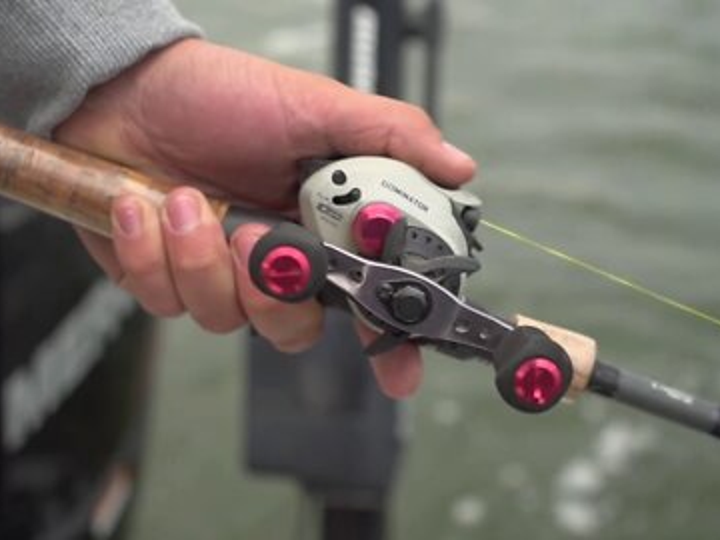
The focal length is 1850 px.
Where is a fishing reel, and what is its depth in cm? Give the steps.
Pixel: (403, 273)
Edge pixels: (303, 201), (567, 385)
Apparent size = √((567 − 303)² + (385 − 201)²) = 322 px
Real size ≈ 10.8 cm
Distance = focal length × real size ÷ apparent size = 1850 × 10.8 ÷ 322 = 62.0 cm
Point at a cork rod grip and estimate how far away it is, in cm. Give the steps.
Pixel: (573, 347)
Edge pixels: (521, 315), (591, 375)
Apparent size = √((591 − 521)² + (375 − 315)²) = 92 px
Real size ≈ 3.2 cm
Distance = focal length × real size ÷ apparent size = 1850 × 3.2 ÷ 92 = 64.3 cm
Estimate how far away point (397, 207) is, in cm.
62.8
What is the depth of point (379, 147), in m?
0.68
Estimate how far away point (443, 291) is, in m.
0.61
